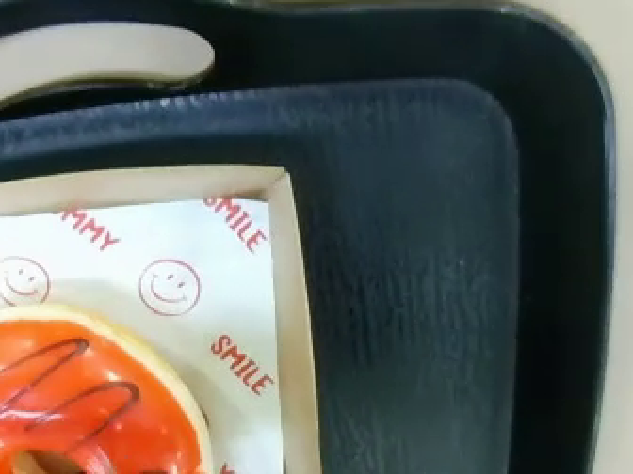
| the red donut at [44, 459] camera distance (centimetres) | 17.2 |
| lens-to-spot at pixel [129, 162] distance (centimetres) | 18.6 |
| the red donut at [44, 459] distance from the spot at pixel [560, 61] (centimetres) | 17.5 |
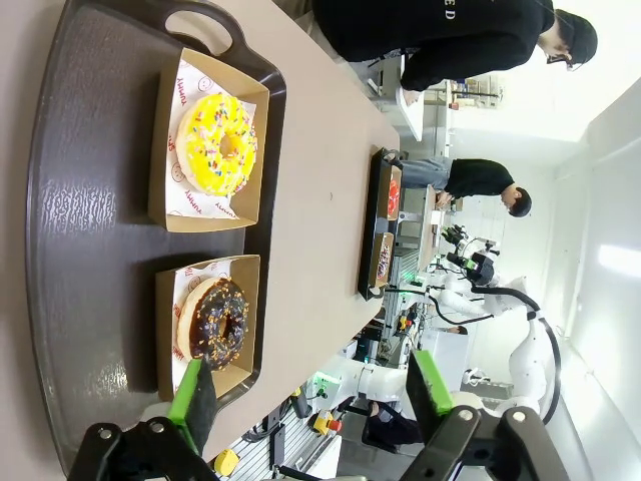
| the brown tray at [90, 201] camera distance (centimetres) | 22.6 |
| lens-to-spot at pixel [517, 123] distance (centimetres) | 373.7 |
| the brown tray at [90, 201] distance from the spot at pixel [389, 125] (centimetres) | 90.5 |
